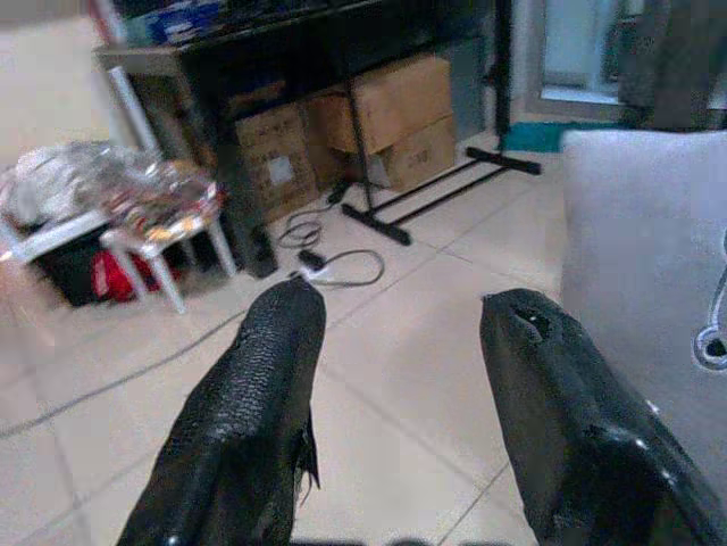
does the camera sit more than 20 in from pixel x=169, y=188 yes
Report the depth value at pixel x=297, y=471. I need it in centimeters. 6.8 cm
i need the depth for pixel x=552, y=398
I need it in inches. 2.6 in
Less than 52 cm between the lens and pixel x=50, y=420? no
